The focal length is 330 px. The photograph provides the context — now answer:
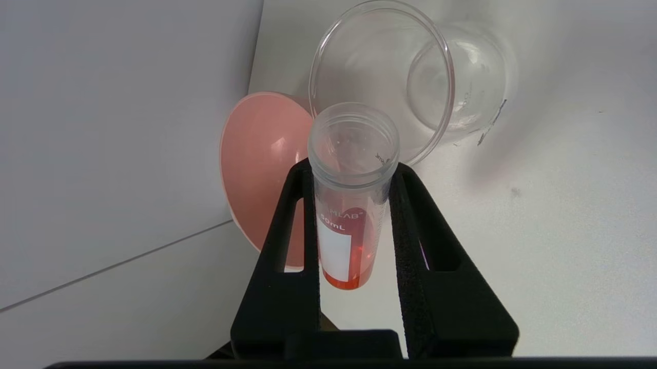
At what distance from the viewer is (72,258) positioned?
33.0 centimetres

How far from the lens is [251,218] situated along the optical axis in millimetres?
327

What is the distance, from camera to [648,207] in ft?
0.600

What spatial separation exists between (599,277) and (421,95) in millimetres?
166

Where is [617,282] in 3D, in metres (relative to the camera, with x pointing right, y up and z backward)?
(0.179, -0.062, -0.200)

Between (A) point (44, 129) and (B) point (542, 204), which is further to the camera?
(A) point (44, 129)

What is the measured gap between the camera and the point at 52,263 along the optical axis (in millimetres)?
317

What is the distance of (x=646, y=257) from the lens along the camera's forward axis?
0.189 metres

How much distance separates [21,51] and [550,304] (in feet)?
1.308

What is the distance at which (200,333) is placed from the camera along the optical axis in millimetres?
619

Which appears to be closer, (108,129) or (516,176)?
(516,176)

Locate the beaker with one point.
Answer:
(405, 82)

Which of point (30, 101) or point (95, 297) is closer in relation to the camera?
point (30, 101)

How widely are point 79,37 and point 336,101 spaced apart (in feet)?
0.650

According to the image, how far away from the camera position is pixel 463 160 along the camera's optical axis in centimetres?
24.2

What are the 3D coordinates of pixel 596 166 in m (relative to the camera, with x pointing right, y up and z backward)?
(0.160, 0.009, -0.193)

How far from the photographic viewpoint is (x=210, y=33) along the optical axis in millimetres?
310

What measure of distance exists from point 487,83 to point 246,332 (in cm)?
21.9
